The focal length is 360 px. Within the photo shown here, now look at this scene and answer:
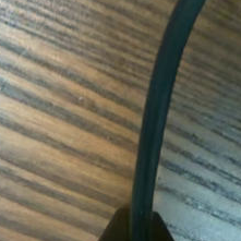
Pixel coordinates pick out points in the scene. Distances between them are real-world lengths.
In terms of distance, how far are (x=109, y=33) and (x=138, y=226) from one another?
0.044 metres

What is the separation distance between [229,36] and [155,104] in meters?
0.023

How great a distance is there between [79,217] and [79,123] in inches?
1.19

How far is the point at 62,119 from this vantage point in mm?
88

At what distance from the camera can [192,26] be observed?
0.076 meters

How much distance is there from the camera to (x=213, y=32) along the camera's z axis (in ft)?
0.255

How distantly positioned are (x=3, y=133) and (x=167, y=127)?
0.041 m

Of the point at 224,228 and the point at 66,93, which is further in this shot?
the point at 224,228

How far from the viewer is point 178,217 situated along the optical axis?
0.103m

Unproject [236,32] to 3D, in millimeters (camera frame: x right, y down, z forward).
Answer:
(26, -20, 78)

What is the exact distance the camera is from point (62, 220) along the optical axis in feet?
0.338

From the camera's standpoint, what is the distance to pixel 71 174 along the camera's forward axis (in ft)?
0.312

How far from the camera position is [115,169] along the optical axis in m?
0.095

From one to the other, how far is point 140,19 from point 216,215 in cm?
6.1

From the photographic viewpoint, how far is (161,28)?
7.7cm

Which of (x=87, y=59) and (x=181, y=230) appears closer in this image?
(x=87, y=59)

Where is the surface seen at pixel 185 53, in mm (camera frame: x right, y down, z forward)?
(15, -15, 80)

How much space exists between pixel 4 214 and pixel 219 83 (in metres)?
0.068

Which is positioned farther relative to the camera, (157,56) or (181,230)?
(181,230)

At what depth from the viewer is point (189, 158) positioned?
94 mm

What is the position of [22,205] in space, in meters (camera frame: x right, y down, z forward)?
(-0.027, 0.023, 0.100)
